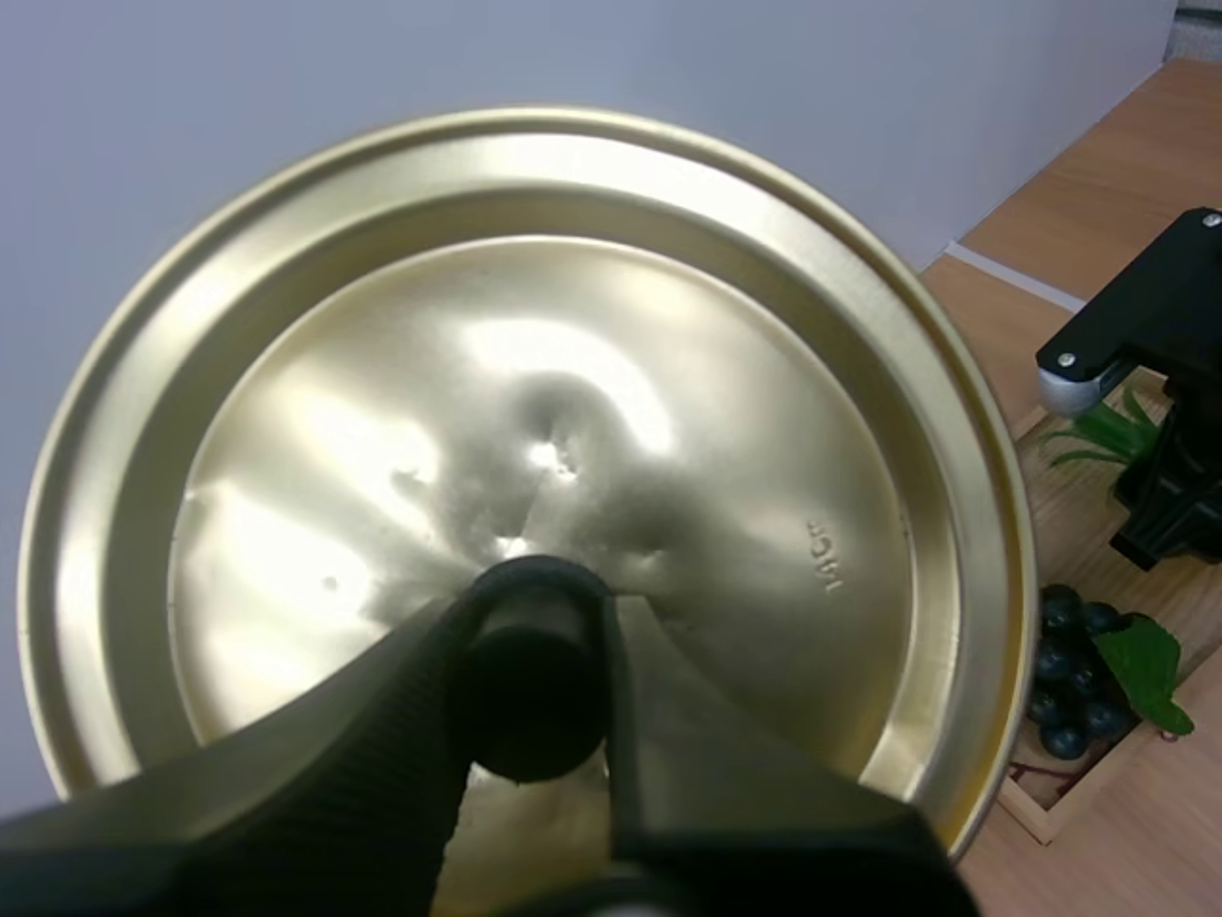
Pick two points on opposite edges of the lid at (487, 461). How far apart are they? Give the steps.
Real size: about 20.5 cm
Endpoints: (53, 433), (1023, 497)
Size in pixels = sqrt((1023 - 53)^2 + (497 - 433)^2) = 972 px
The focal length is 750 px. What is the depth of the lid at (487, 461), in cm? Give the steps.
Depth = focal length * real size / size in pixels = 750 * 20.5 / 972 = 15.8 cm
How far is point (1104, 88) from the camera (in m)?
0.597
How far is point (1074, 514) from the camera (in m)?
0.441
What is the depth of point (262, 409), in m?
0.160
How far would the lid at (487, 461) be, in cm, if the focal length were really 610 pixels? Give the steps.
Depth = focal length * real size / size in pixels = 610 * 20.5 / 972 = 12.9 cm
